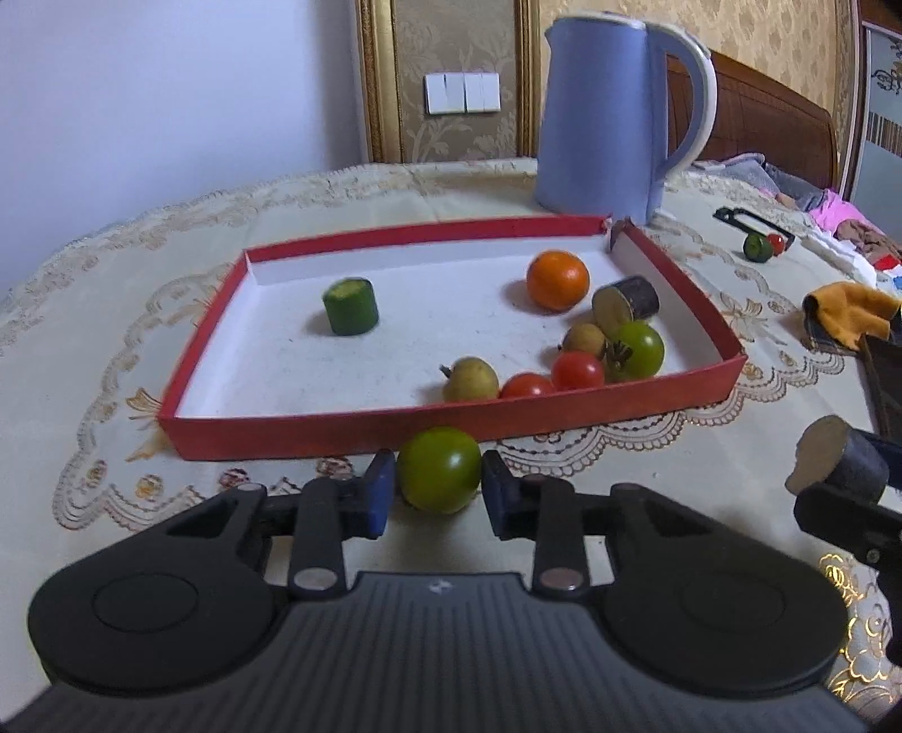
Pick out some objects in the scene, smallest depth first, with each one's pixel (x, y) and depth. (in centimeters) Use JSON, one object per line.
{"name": "red cherry tomato", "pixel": [522, 384], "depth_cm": 19.5}
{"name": "small brown-green fruit", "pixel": [470, 379], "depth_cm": 19.6}
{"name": "red cherry tomato", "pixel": [571, 370], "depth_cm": 20.9}
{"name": "small brown-green fruit", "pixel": [586, 338], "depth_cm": 22.3}
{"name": "red and white box", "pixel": [264, 374], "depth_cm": 24.3}
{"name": "green cucumber piece", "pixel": [350, 305], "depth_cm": 24.9}
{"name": "orange fruit", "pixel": [557, 281], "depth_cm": 26.5}
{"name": "green cucumber piece", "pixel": [756, 248], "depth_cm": 34.5}
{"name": "blue pitcher", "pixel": [603, 144], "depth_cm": 36.3}
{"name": "black peeler", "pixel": [729, 216], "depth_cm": 46.2}
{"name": "white light switch", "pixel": [454, 82], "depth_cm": 76.7}
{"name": "white light switch", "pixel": [473, 84], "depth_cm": 78.3}
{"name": "white light switch", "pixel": [437, 102], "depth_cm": 78.5}
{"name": "white light switch", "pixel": [490, 87], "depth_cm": 79.8}

